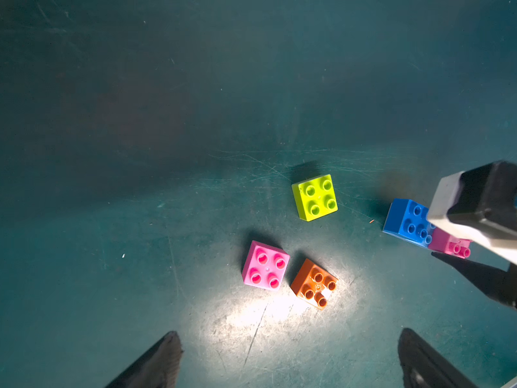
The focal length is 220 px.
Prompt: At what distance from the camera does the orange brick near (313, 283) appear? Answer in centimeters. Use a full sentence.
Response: In this image, the depth of the orange brick near (313, 283) is roughly 19.6 centimeters.

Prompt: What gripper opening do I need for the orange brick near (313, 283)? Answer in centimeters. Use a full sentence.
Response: To fit around the orange brick near (313, 283), the fingers should spread 3.6 centimeters.

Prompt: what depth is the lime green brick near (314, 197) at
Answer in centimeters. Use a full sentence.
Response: The lime green brick near (314, 197) sits 18.7 centimeters from the camera.

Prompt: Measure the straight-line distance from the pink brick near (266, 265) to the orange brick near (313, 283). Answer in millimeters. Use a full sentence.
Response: The estimated distance from the orange brick near (313, 283) to the pink brick near (266, 265) is 48 millimeters.

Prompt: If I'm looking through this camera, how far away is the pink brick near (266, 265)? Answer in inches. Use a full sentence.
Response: Looking through the camera, the pink brick near (266, 265) is about 7.1 inches away.

